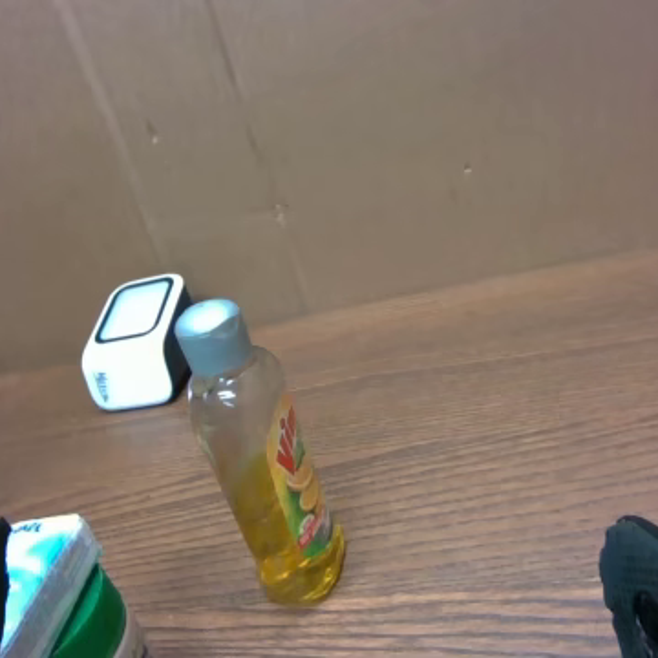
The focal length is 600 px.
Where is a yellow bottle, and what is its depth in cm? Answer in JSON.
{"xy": [245, 426], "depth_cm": 27.8}
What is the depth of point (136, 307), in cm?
58.9
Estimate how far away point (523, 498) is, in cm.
33.7
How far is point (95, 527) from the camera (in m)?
0.423
